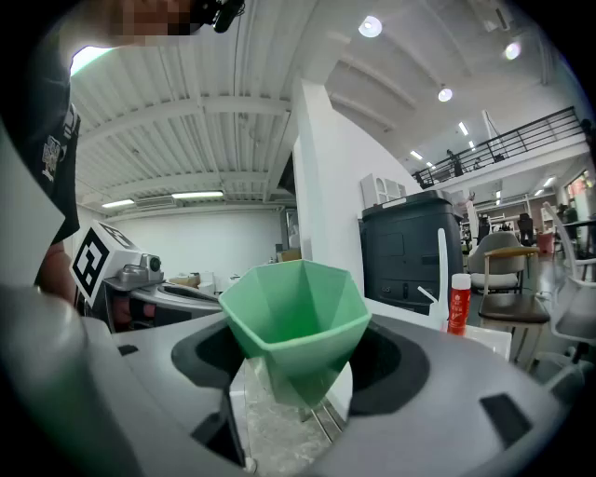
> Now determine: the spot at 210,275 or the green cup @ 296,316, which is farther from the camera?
spot at 210,275
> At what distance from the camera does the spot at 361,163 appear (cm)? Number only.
221.3
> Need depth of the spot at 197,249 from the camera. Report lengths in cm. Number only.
348.4
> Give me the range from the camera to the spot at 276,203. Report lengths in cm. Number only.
400.3
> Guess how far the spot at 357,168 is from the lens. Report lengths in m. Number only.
2.172
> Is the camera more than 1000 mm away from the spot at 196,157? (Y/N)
Y.
